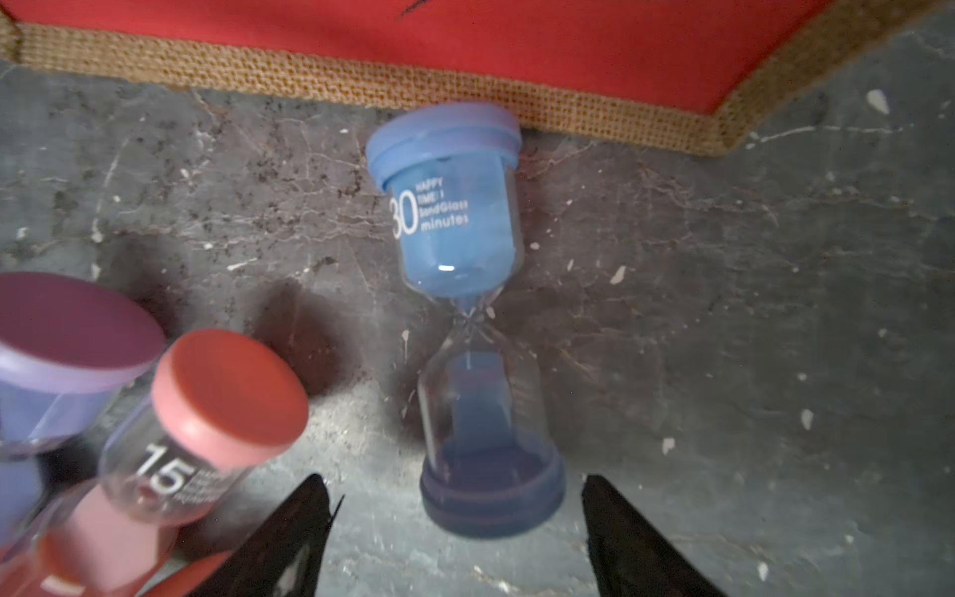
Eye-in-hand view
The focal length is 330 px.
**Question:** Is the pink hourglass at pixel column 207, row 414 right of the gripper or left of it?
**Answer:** Left.

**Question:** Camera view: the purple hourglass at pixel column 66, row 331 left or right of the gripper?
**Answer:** Left.

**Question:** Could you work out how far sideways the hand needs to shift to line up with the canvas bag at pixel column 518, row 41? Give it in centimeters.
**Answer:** Right 1.6 centimeters.

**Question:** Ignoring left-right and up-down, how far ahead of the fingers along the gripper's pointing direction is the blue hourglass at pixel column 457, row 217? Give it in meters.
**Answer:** Approx. 0.020 meters.

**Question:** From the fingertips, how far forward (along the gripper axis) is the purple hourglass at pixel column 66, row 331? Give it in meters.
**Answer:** Approx. 0.019 meters.

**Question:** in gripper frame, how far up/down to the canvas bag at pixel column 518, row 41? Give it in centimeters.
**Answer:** Up 10.8 centimeters.

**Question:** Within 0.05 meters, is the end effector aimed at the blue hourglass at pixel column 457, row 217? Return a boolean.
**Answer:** False

